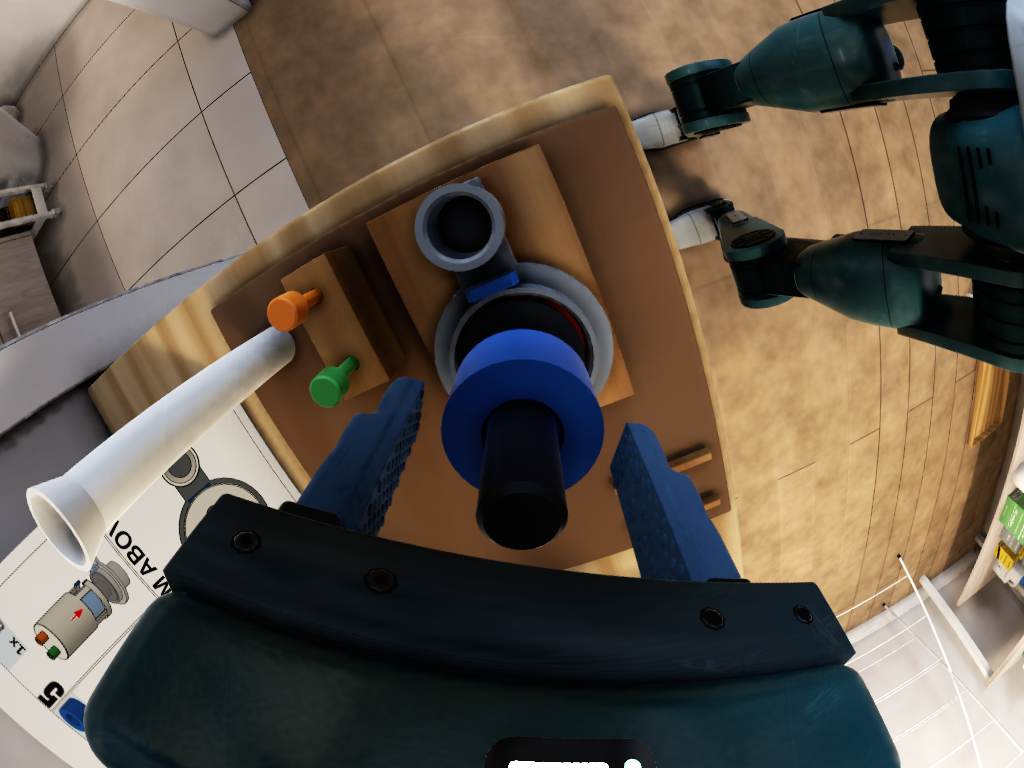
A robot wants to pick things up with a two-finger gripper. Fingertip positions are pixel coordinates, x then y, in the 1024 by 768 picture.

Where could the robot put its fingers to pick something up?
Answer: [[432, 420], [610, 465]]

